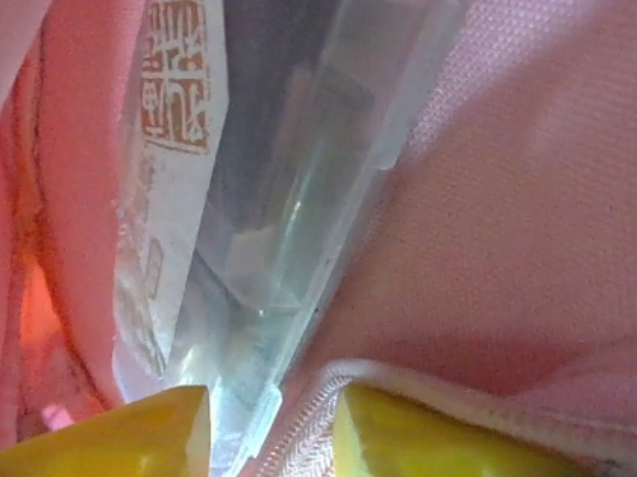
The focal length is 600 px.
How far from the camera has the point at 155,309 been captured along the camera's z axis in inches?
4.49

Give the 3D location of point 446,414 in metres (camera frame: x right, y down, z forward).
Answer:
(0.016, 0.022, 0.080)

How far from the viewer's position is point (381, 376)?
3.35 inches

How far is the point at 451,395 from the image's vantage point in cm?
7.9

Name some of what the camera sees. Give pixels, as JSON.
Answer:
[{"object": "clear plastic case", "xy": [310, 140]}]

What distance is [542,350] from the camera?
0.080 metres

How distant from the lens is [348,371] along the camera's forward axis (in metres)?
0.089

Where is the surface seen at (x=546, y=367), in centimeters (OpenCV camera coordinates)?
(2.9, 1.6, 8.0)

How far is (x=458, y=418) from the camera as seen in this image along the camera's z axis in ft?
0.259

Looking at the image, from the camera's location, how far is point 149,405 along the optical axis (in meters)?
0.081

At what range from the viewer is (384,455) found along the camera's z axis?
0.072 meters
